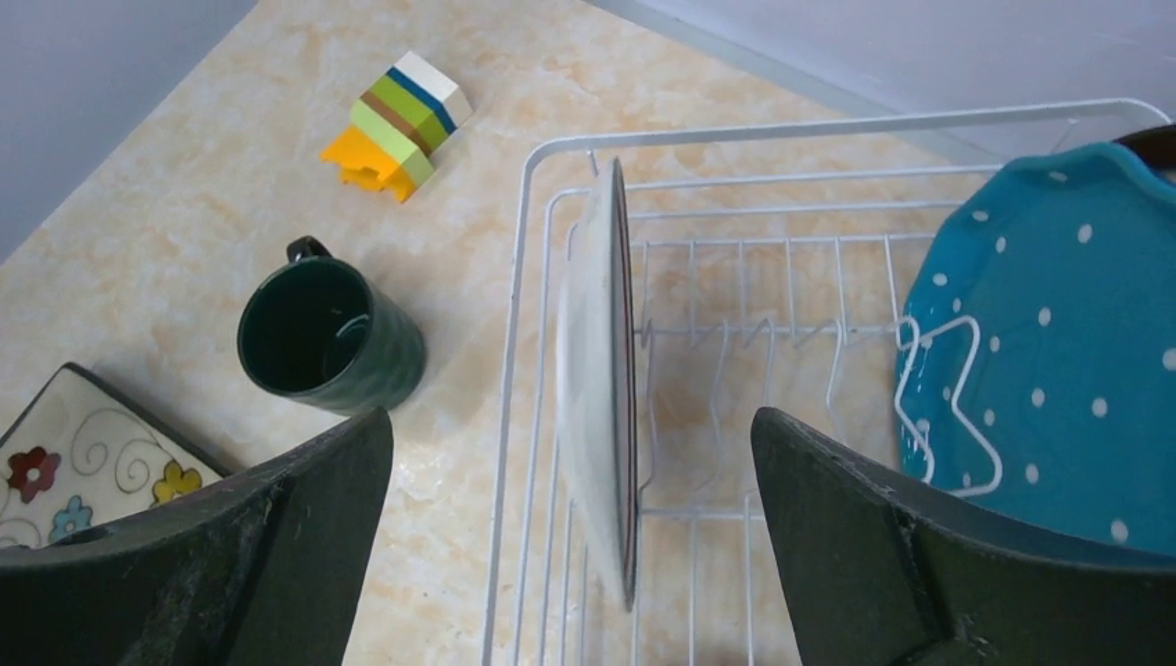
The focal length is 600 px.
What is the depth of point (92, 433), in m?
0.44
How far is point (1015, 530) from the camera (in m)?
0.08
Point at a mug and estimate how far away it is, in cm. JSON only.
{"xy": [329, 340], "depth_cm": 42.6}
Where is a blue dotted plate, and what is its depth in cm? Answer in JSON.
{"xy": [1047, 271], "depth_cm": 25.8}
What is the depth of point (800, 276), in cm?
39.8
